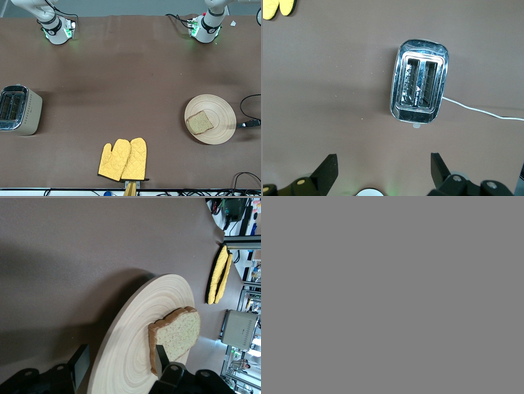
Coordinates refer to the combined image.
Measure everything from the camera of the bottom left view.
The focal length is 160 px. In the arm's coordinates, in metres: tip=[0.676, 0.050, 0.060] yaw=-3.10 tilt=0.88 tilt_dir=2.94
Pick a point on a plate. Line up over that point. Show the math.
Plate: pixel (134, 333)
Going straight down, the gripper lands at: (106, 349)
Offset right in the image ≈ 0.077 m
Offset up in the image ≈ -0.020 m (as if seen from straight overhead; perspective puts the point's pixel above the landing spot)
Image right, in the arm's axes = (cos(yaw), sin(yaw)) = (cos(-3.10), sin(-3.10)) = (-0.999, -0.042)
Image up, in the arm's axes = (-sin(yaw), cos(yaw)) = (0.042, -0.999)
Move = offset right × image right + offset up × image up = 0.077 × (-0.999, -0.042) + (-0.020) × (0.042, -0.999) = (-0.078, 0.017) m
Target = tip + move = (0.676, 0.050) + (-0.078, 0.017) = (0.598, 0.067) m
Length of the move = √((-0.078)² + 0.017²) = 0.080 m
Lined up before moving (within 0.02 m)? 0.080 ≥ 0.02, so no
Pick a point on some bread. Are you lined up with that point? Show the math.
Bread: pixel (177, 334)
Going straight down, the gripper lands at: (106, 349)
Offset right in the image ≈ 0.182 m
Offset up in the image ≈ -0.060 m (as if seen from straight overhead; perspective puts the point's pixel above the landing spot)
Image right, in the arm's axes = (cos(yaw), sin(yaw)) = (cos(-3.10), sin(-3.10)) = (-0.999, -0.042)
Image up, in the arm's axes = (-sin(yaw), cos(yaw)) = (0.042, -0.999)
Move = offset right × image right + offset up × image up = 0.182 × (-0.999, -0.042) + (-0.060) × (0.042, -0.999) = (-0.184, 0.052) m
Target = tip + move = (0.676, 0.050) + (-0.184, 0.052) = (0.492, 0.102) m
Length of the move = √((-0.184)² + 0.052²) = 0.191 m
Lined up (within 0.02 m)? 0.191 ≥ 0.02, so no
